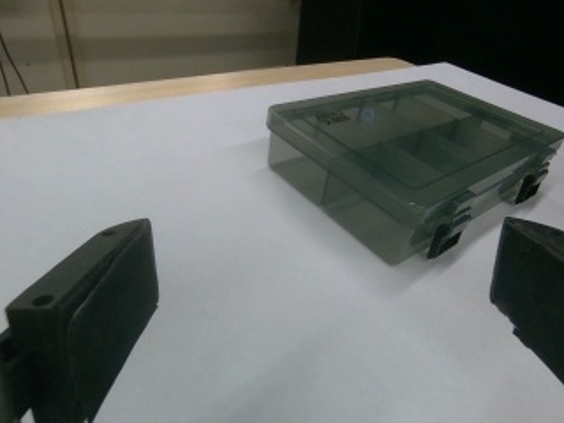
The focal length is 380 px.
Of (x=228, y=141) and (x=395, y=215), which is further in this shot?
(x=228, y=141)

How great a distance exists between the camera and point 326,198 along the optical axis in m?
0.248

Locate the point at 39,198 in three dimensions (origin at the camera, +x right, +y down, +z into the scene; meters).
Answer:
(-0.146, -0.008, 0.230)

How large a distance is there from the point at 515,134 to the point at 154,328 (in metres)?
0.302

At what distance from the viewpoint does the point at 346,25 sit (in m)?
1.422

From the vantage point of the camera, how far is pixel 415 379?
16.7 centimetres

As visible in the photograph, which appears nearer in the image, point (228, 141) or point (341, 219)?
point (341, 219)

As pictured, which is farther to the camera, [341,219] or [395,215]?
[341,219]

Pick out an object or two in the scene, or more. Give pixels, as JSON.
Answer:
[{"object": "box", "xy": [413, 150]}]

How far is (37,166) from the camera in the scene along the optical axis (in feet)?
0.836

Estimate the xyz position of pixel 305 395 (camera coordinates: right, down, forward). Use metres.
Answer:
(0.010, 0.075, 0.155)

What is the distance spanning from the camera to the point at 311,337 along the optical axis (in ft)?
0.583

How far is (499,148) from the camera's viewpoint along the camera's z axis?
275 mm

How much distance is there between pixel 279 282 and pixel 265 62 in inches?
68.52

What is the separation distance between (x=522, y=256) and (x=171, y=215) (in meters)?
0.193

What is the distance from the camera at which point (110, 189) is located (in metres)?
0.245

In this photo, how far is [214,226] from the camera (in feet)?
0.756

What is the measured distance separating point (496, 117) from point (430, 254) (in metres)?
0.171
